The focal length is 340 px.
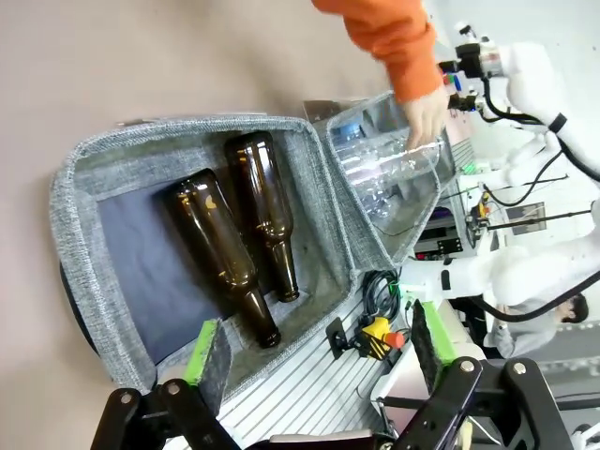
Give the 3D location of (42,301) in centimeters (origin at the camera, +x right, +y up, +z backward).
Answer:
(-20.6, -5.7, -21.2)

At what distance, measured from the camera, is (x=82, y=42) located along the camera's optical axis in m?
0.248

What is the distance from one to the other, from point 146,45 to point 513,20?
3.607m

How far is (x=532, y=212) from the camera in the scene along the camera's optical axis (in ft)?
8.525

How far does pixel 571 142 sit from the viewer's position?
0.559 metres

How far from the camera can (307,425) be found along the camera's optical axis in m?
0.618

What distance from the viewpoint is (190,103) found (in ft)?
1.147

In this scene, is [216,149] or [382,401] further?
[382,401]

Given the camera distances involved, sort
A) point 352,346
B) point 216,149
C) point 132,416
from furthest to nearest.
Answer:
point 352,346
point 216,149
point 132,416

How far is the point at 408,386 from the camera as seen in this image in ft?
2.724

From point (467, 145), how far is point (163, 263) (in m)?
2.438

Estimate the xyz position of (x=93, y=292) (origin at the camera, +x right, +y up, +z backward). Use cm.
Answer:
(-13.2, -3.9, -18.7)

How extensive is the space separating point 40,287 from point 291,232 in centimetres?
26.3

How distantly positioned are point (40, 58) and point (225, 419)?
55.0 cm

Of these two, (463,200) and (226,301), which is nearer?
(226,301)

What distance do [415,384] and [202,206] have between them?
848mm

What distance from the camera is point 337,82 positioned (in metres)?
0.606

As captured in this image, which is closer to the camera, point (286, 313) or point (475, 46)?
point (286, 313)

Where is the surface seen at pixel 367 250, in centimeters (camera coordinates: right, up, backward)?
(8.8, -2.7, -44.4)

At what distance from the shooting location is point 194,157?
0.337m

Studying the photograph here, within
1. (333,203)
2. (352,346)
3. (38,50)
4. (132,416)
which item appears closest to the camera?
(132,416)

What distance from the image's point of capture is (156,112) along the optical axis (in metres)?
0.315

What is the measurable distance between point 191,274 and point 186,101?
0.616ft
